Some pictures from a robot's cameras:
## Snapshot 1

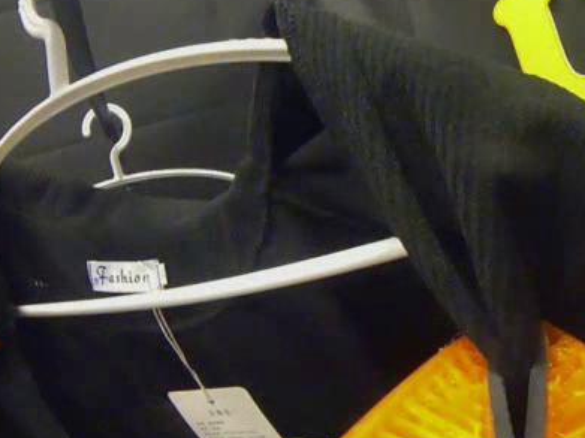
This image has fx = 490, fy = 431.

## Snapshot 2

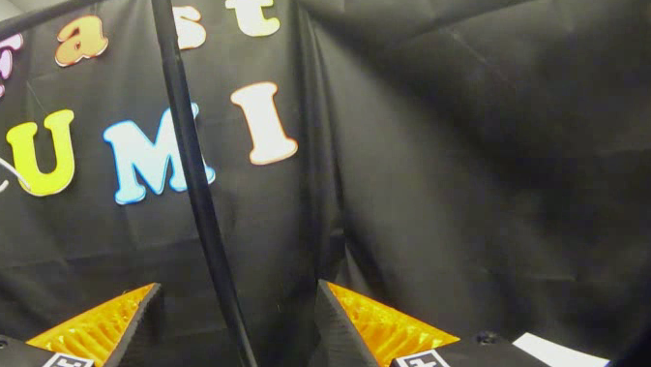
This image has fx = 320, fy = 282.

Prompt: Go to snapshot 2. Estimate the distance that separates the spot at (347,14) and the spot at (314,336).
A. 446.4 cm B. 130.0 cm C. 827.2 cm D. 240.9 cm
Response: B.

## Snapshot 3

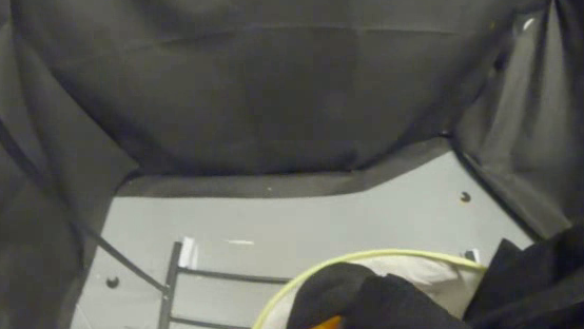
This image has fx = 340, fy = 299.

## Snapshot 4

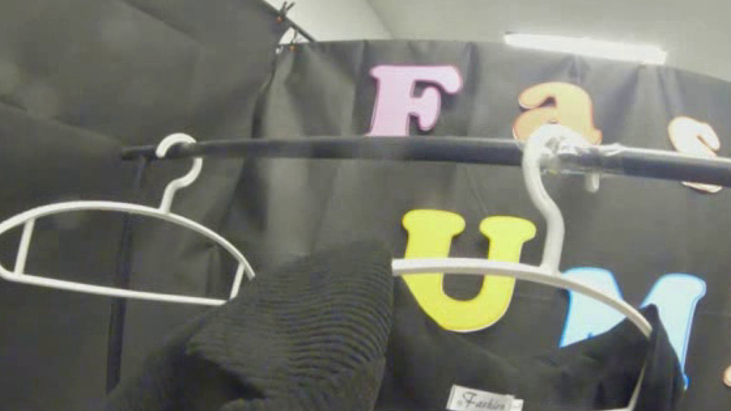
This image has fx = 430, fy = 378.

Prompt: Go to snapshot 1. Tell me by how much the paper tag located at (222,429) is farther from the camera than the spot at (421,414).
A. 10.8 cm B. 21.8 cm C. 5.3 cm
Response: A.

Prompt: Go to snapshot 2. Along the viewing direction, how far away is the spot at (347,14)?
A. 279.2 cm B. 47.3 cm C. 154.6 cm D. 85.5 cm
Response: D.

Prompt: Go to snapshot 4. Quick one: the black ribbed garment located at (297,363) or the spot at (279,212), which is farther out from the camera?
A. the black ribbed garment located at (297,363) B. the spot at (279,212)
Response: B.

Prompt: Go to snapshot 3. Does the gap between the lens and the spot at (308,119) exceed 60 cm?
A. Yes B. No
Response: A.

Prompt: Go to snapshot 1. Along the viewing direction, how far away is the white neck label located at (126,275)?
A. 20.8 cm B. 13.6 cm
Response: A.

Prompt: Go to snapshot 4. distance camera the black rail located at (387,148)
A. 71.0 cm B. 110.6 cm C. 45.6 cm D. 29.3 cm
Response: D.

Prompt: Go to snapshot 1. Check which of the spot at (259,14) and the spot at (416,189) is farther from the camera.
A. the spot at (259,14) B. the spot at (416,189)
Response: A.

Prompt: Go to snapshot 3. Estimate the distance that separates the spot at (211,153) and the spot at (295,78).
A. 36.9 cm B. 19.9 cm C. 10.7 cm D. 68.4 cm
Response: A.

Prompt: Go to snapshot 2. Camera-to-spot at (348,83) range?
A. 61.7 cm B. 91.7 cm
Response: B.

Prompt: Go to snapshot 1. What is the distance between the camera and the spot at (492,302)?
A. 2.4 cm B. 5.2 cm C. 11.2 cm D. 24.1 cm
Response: C.

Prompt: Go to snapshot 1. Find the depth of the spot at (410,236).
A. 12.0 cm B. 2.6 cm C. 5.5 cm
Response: A.

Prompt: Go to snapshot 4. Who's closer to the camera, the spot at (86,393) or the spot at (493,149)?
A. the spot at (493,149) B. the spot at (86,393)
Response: A.

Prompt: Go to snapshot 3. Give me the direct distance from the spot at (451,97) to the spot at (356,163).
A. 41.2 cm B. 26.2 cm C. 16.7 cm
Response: A.

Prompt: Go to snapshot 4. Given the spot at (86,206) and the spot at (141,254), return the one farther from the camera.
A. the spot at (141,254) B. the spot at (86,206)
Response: A.

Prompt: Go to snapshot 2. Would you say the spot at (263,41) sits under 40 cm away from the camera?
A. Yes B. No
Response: B.

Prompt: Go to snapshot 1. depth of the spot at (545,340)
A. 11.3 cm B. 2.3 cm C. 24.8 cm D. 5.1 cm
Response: A.

